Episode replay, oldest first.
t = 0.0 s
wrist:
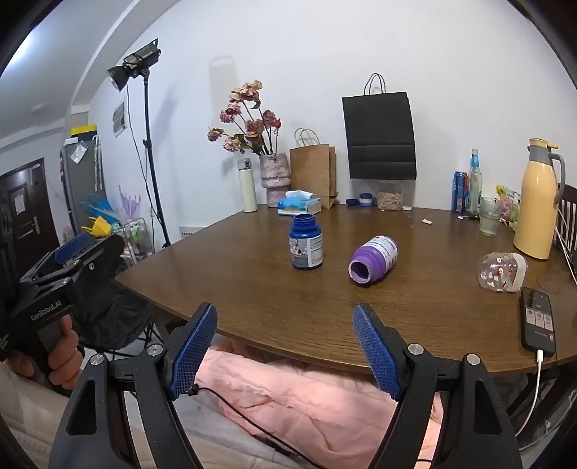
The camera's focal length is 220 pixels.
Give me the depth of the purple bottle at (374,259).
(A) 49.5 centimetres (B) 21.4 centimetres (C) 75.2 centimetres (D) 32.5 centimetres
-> D
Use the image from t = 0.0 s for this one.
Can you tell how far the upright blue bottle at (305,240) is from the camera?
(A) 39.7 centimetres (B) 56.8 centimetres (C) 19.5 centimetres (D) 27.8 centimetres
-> A
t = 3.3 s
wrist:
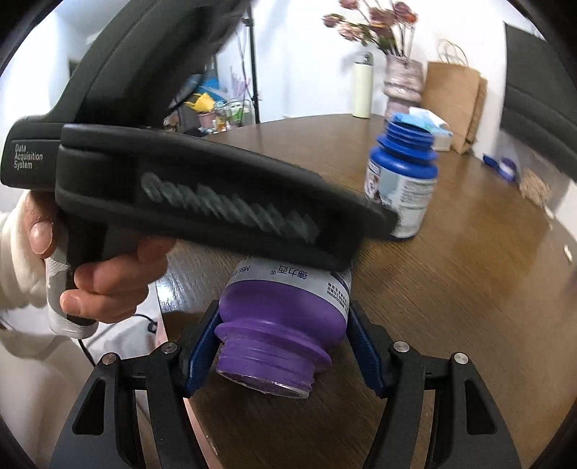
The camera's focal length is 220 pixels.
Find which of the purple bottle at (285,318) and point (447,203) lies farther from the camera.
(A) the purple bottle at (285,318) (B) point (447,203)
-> B
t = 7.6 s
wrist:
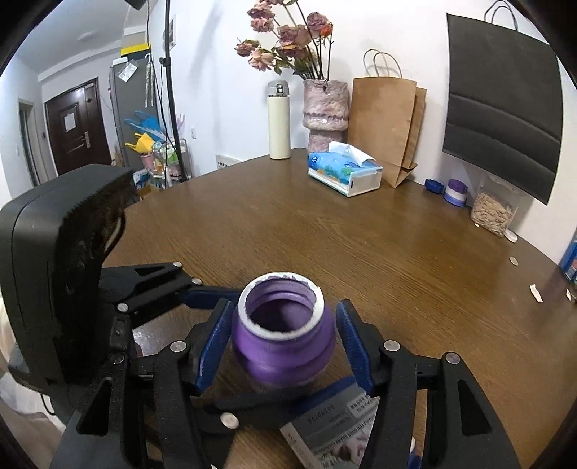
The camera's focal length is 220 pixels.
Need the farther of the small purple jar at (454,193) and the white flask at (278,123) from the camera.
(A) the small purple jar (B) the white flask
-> B
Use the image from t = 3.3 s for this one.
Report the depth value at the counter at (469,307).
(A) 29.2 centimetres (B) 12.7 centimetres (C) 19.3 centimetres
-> B
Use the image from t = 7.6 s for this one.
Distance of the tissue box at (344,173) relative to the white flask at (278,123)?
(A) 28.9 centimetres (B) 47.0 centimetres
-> A
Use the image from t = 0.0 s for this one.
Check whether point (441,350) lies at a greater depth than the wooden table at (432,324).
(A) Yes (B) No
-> B
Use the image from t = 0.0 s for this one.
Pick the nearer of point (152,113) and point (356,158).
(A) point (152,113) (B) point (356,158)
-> B
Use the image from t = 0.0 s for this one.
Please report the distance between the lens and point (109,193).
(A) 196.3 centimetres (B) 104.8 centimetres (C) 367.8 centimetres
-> A
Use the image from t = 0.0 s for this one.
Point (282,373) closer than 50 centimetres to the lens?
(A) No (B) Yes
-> B
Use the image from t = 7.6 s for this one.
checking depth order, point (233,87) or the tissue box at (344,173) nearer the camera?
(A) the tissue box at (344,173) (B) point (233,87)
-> A
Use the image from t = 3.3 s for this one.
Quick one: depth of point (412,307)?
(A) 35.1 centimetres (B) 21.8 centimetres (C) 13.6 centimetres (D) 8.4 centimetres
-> C
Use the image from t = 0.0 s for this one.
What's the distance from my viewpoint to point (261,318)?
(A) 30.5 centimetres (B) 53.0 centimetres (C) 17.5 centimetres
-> A
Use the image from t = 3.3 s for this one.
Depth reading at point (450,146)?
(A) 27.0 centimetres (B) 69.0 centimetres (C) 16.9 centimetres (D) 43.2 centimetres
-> D
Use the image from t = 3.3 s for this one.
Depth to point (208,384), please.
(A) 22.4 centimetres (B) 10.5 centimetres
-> B
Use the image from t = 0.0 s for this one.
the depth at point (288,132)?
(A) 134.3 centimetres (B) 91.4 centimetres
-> B
